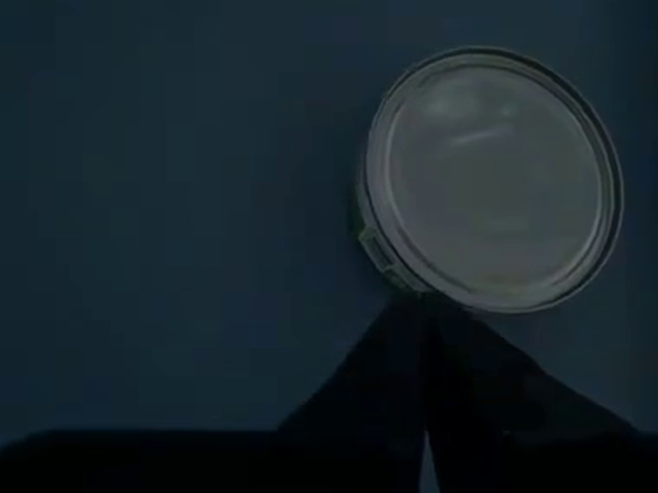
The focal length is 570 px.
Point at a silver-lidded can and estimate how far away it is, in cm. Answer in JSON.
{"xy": [489, 175], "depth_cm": 17.7}
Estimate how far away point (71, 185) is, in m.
0.179
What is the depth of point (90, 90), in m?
0.188
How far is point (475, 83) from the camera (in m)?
0.183
